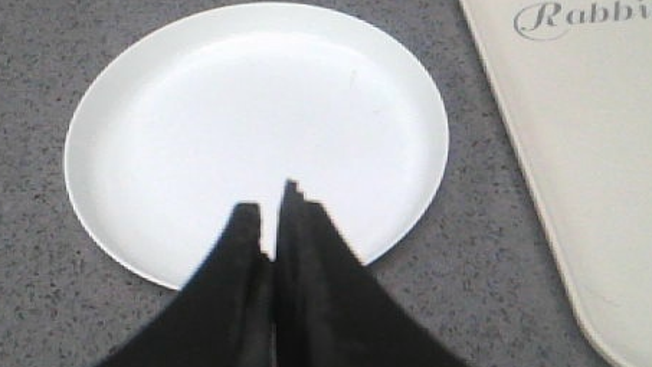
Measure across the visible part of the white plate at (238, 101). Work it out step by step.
Physical size ≈ 18.5 cm
Opposite edges: (63, 165), (445, 114)
Size in pixels = √((445 − 63)² + (165 − 114)²) = 385 px
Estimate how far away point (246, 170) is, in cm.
34.9
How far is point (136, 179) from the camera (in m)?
0.350
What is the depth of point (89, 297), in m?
0.308
